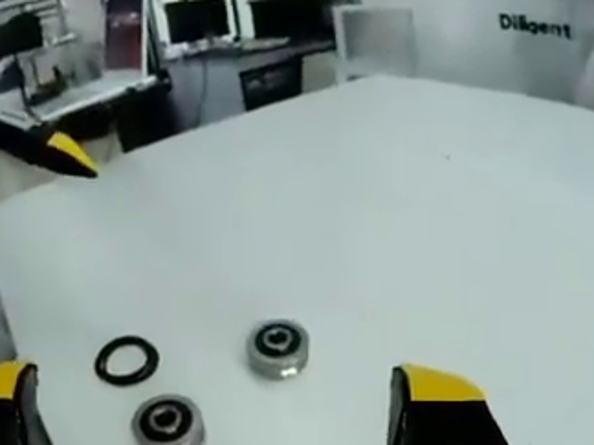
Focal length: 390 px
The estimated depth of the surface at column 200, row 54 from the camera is two thousand one hundred seventy-eight millimetres.
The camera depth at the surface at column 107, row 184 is five hundred thirty-eight millimetres.
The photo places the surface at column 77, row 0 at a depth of three thousand five hundred twenty-five millimetres.
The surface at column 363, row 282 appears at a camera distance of three hundred thirty-two millimetres.
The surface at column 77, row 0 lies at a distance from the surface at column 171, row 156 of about four thousand four hundred eighty-three millimetres.
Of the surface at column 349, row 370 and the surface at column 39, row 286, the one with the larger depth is the surface at column 39, row 286.
